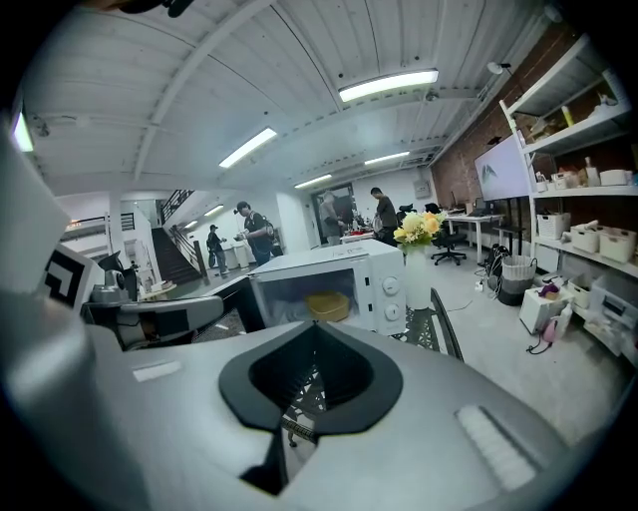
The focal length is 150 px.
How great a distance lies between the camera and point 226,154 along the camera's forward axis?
2.414 metres

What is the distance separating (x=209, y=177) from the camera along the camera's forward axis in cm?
301.7

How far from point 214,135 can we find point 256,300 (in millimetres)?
2853

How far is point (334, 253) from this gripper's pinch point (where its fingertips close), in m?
0.369

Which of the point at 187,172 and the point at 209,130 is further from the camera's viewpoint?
the point at 187,172

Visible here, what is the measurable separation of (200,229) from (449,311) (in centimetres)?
722.7

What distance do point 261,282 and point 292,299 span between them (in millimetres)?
237

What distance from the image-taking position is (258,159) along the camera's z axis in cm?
269.1

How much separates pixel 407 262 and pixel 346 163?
174.42 inches

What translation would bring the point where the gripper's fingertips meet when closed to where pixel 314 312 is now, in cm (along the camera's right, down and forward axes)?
(-0.4, 13.7, 33.3)

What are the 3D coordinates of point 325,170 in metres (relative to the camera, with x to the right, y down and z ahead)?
(0.221, -2.455, 4.266)

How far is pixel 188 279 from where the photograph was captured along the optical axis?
4316 mm

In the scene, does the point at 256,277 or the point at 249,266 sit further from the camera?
the point at 249,266

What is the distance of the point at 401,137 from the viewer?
294.5cm

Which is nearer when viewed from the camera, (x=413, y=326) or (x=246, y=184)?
(x=413, y=326)

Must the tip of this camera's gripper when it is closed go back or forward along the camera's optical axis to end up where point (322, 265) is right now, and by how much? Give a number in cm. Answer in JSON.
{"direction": "forward", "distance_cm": 27.4}

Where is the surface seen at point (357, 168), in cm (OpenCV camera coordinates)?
(125.2, -263.9, 438.3)

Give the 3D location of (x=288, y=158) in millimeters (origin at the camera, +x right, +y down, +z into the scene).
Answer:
(-733, -2288, 3347)

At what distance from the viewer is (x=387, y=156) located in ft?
11.095

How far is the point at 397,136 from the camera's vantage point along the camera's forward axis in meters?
2.892

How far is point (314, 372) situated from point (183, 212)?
6638 mm

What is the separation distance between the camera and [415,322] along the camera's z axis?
403 millimetres

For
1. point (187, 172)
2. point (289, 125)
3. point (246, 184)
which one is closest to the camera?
point (289, 125)

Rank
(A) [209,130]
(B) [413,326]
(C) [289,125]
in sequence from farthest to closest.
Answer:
(C) [289,125] > (A) [209,130] > (B) [413,326]

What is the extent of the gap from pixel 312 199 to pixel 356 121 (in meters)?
3.414

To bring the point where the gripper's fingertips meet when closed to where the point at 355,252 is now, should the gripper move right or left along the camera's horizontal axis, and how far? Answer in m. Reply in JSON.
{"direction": "right", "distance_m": 0.108}

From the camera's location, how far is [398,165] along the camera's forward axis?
14.151 ft
